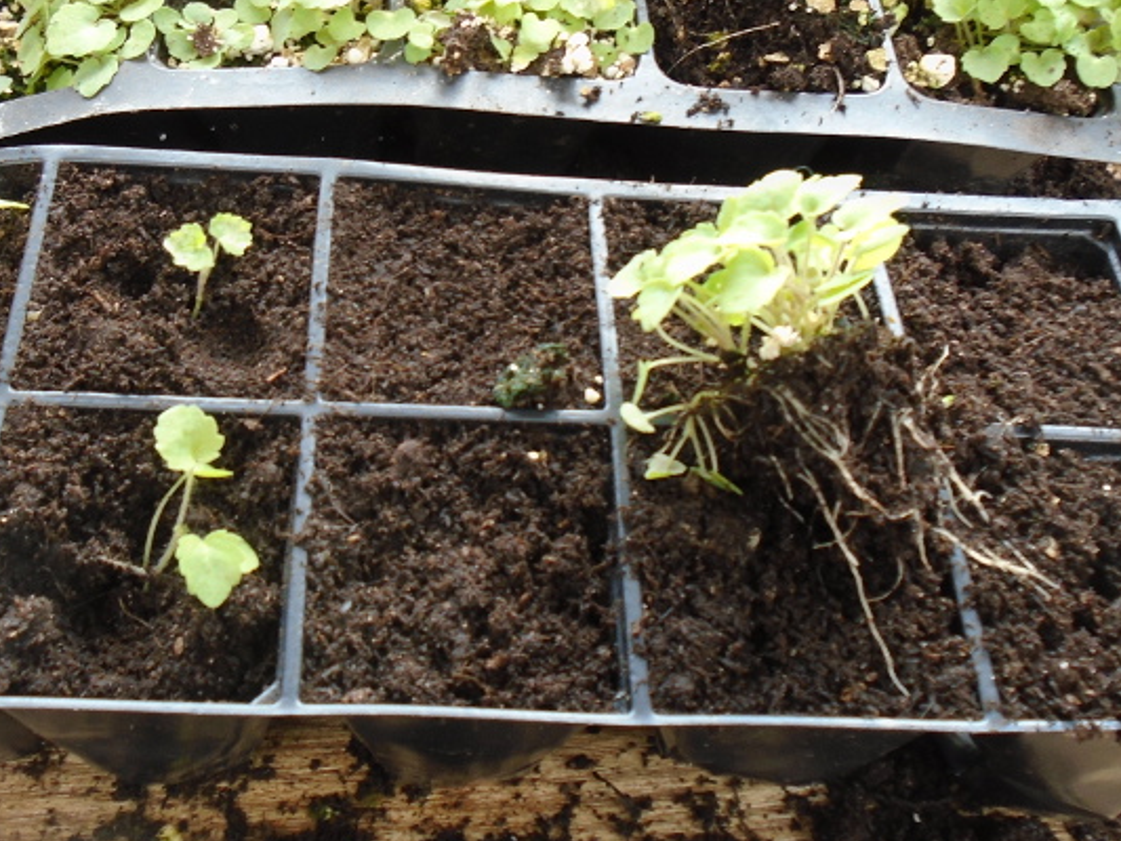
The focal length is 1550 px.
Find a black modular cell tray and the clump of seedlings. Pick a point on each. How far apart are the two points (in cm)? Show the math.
Black modular cell tray: pixel (465, 99), depth ~ 28.1 cm
Clump of seedlings: pixel (772, 364), depth ~ 23.2 cm
Gap across the image ~ 6.4 cm
Depth gap = 28.1 - 23.2 = 4.9 cm
Straight-line distance = sqrt(gap across the image**2 + depth gap**2) = sqrt(6.4**2 + 4.9**2) = 8.1 cm
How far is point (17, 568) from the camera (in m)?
0.24
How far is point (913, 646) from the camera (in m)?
0.23
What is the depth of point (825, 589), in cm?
23.6
